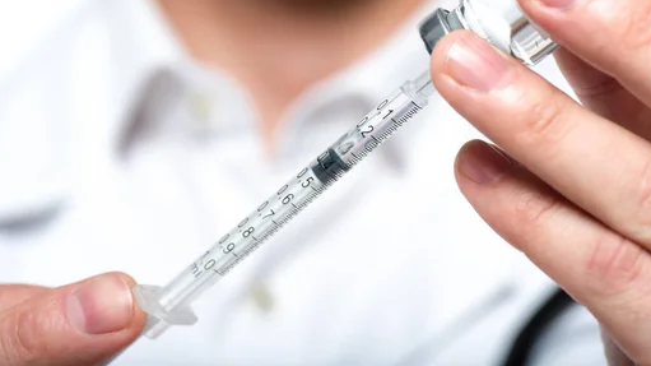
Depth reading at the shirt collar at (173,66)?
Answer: 54.6 cm
